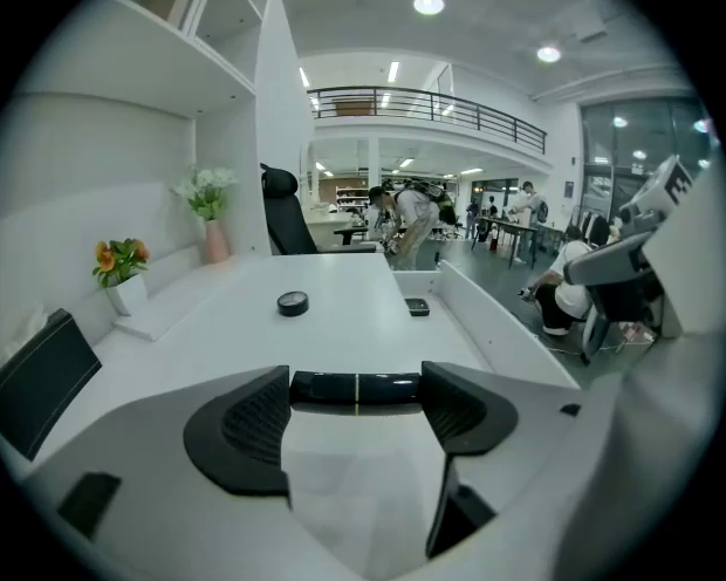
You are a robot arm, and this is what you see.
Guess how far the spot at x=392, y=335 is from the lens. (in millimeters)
215 millimeters
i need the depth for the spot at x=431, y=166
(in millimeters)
4005 millimeters
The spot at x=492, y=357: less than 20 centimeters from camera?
No
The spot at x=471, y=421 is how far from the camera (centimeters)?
6.1 centimeters
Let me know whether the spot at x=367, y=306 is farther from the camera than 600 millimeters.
No
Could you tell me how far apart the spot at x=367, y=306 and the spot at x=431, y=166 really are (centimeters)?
536.7 centimeters
